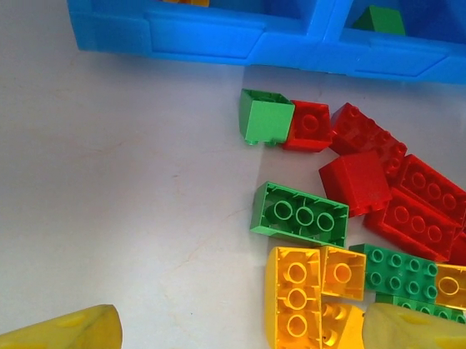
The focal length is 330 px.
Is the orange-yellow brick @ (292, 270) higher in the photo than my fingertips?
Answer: yes
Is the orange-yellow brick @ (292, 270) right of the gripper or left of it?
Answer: right
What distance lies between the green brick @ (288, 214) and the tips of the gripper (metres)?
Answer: 0.132
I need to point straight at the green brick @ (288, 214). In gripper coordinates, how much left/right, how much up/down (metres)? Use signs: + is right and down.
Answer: (0.032, 0.032)
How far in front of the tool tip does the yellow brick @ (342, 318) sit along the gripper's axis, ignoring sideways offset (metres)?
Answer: 0.083
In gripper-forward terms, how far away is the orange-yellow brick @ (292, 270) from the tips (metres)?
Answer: 0.103
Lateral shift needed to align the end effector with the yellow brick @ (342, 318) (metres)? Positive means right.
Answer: 0.064
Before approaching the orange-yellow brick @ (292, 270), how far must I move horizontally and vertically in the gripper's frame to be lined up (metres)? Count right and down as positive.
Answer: (0.034, 0.062)
